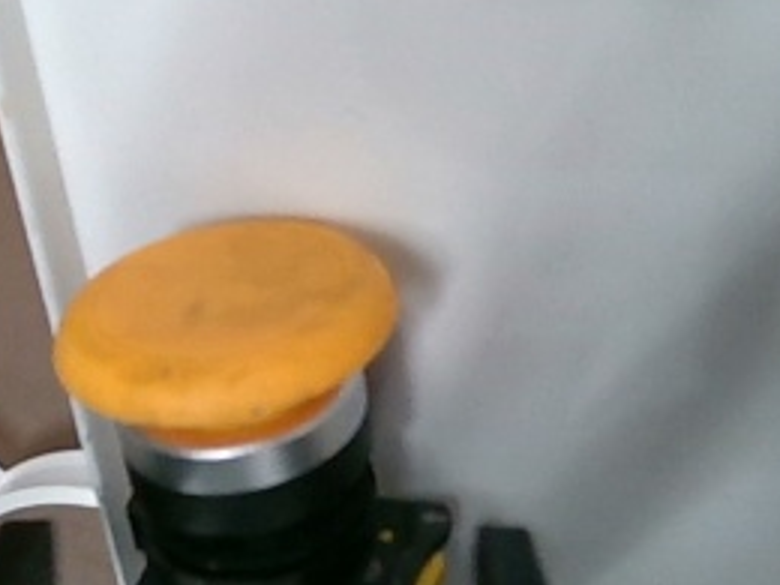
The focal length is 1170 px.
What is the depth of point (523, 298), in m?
0.152
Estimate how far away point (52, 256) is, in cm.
16.5
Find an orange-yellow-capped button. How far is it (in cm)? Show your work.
Location: (223, 325)
Edges: (55, 365), (395, 290)
Span in the image = √((395 − 55)² + (365 − 290)²) = 348 px
Actual span ≈ 4.0 cm
Depth = focal length × actual span ÷ span in the image = 1170 × 4.0 ÷ 348 = 13.4 cm
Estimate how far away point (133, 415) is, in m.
0.128
